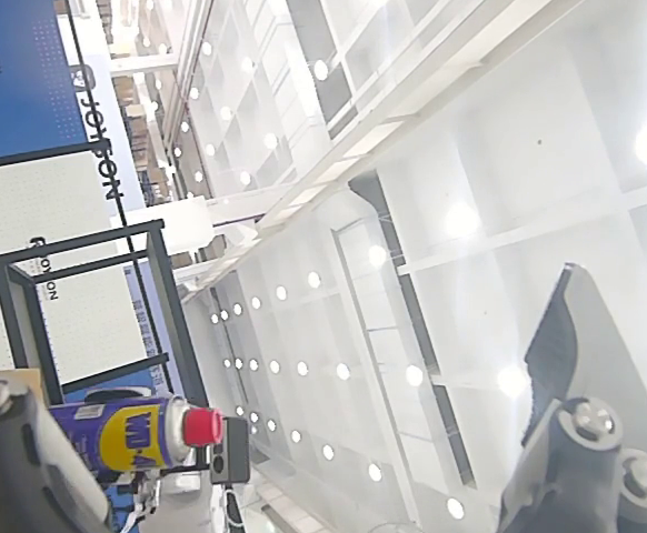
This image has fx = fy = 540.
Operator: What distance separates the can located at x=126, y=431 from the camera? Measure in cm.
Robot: approximately 45.1 cm
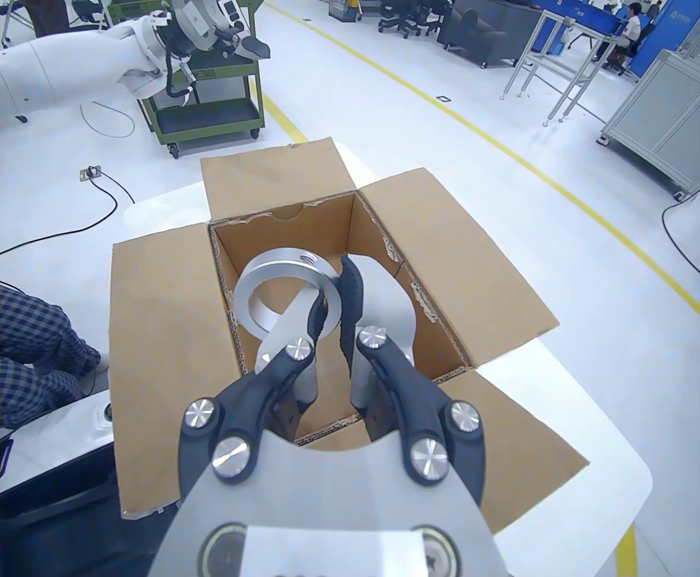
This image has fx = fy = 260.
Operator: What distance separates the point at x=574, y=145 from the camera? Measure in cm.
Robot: approximately 213.9 cm
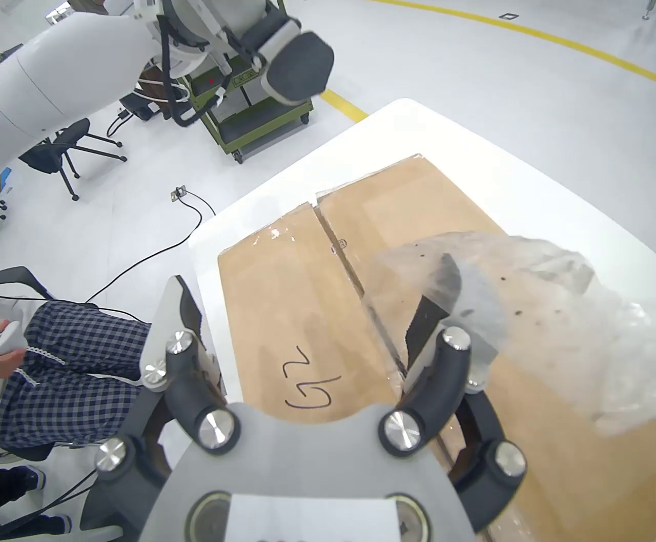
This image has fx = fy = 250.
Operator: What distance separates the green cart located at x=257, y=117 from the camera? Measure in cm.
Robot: approximately 161.3 cm
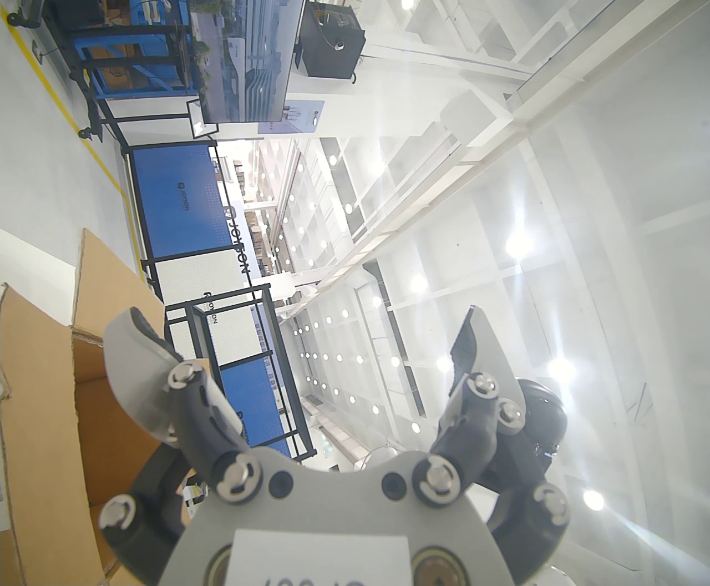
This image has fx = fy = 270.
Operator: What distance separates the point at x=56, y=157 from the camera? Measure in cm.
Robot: approximately 160.5 cm
